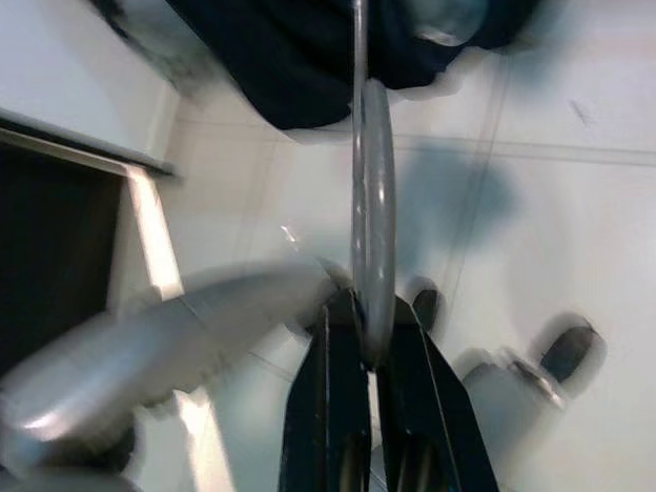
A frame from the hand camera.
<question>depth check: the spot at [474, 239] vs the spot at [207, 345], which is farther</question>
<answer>spot at [474, 239]</answer>
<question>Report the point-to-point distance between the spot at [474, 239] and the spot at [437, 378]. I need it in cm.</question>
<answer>71.9</answer>
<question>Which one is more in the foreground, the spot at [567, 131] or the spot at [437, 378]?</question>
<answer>spot at [437, 378]</answer>
